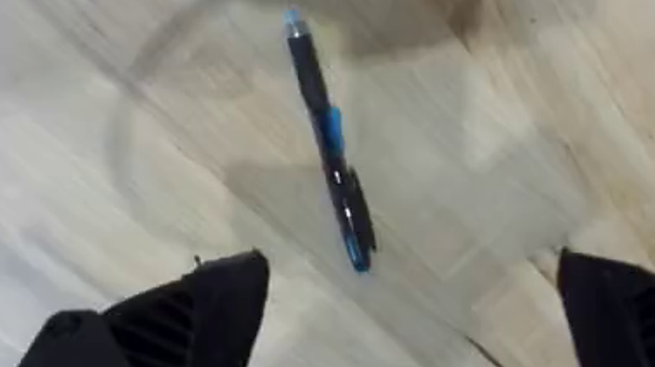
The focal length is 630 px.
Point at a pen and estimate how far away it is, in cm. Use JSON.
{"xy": [345, 194], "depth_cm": 32.8}
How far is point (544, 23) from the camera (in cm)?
31.8
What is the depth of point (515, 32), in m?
0.317
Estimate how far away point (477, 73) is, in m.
0.322
